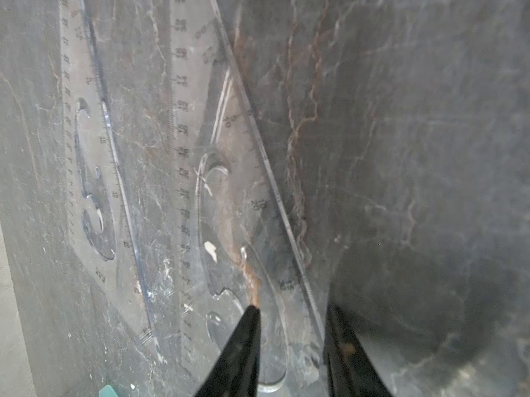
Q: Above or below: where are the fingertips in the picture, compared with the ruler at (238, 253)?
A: Below.
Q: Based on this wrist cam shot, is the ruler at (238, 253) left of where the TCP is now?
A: Yes.
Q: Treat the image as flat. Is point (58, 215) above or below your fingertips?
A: Above.
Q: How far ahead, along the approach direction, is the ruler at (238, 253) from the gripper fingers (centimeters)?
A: 2.6
